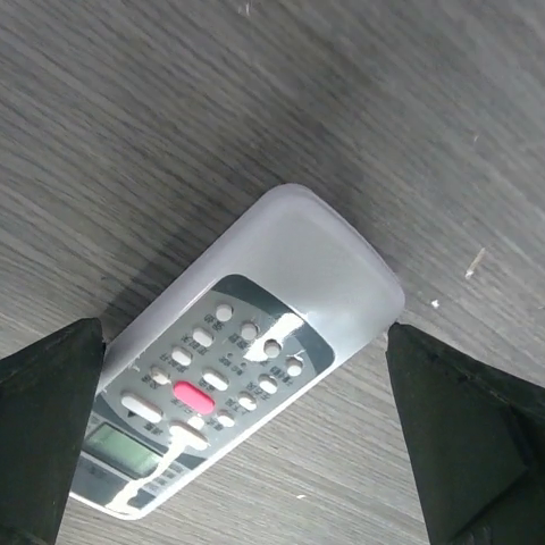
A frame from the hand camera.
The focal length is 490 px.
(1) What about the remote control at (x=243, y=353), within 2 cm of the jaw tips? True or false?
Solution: true
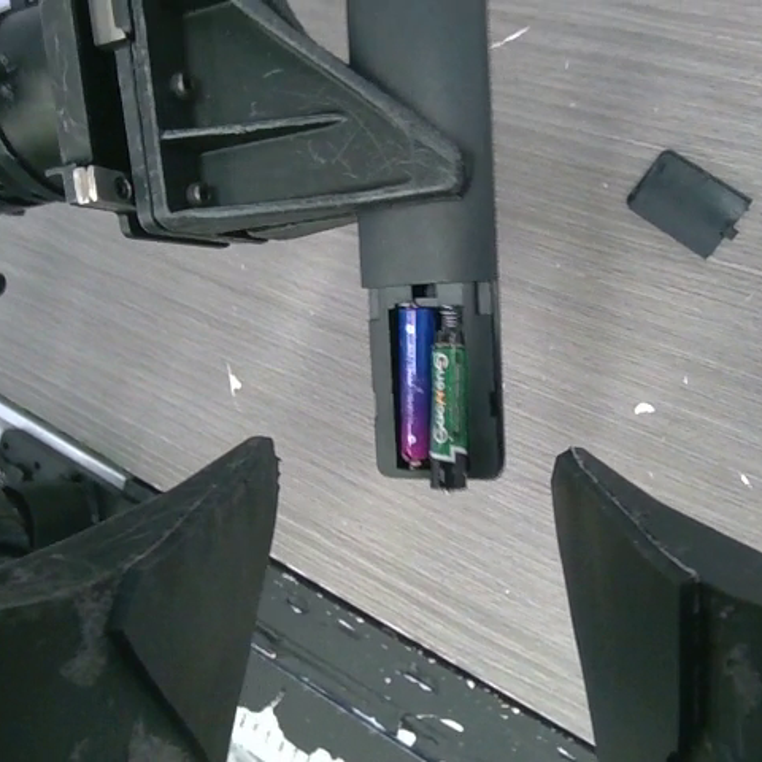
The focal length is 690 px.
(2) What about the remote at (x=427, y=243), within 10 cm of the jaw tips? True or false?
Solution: true
